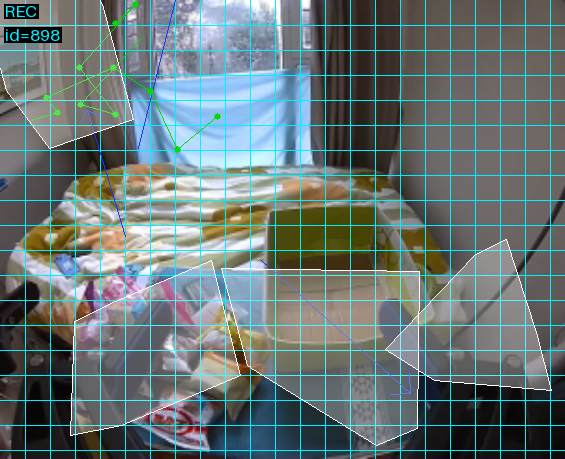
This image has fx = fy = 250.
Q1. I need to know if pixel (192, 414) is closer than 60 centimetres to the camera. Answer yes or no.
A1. Yes.

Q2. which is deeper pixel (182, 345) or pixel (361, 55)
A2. Pixel (361, 55).

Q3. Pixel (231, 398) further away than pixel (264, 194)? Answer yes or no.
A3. No.

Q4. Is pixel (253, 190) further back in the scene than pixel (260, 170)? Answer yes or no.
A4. No.

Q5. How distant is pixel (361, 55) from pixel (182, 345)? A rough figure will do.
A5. About 157 centimetres.

